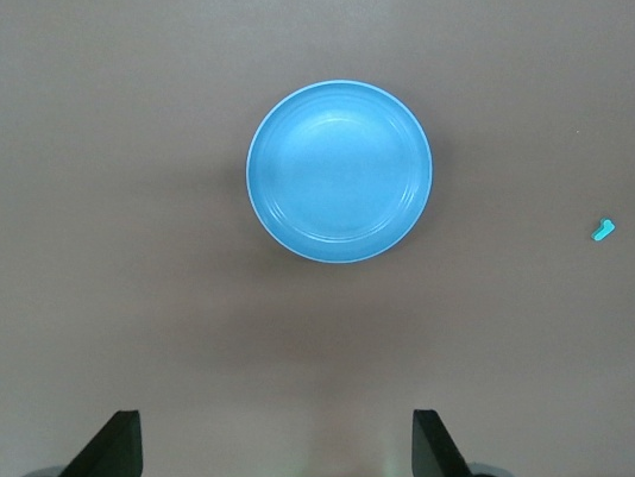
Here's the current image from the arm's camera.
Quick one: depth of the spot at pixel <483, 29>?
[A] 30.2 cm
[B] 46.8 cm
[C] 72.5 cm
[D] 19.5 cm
[B]
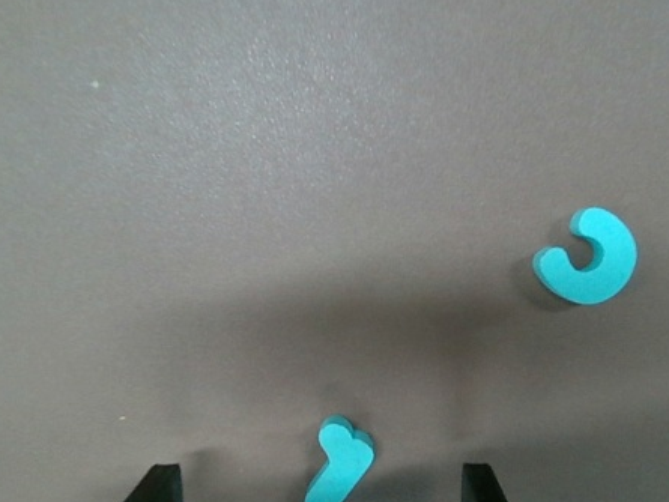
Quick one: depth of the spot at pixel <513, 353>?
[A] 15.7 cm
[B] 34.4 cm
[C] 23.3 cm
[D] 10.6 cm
[A]
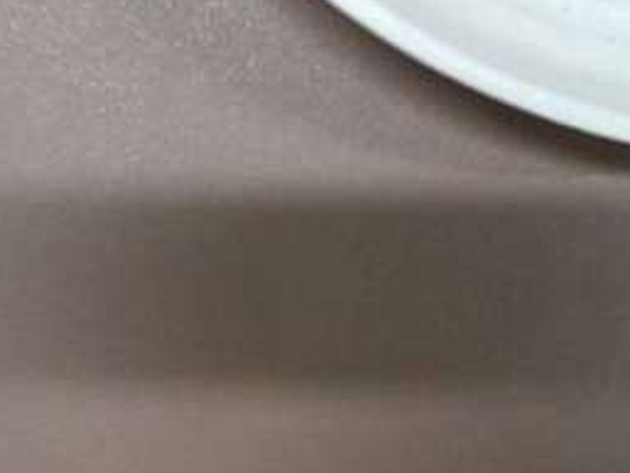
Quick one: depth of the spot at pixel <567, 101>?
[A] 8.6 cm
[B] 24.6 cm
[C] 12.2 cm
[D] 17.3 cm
[C]
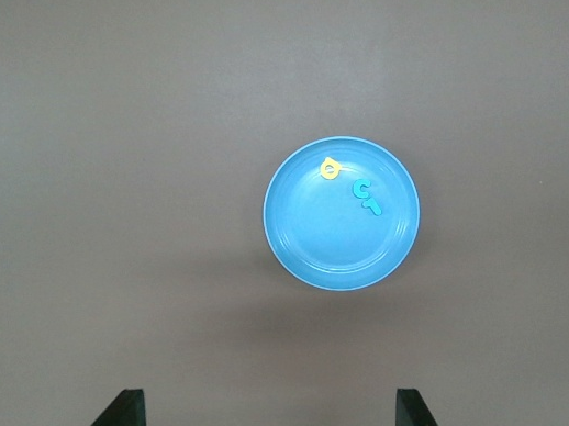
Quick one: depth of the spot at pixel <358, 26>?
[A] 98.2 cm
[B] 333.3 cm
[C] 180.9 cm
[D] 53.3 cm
[D]
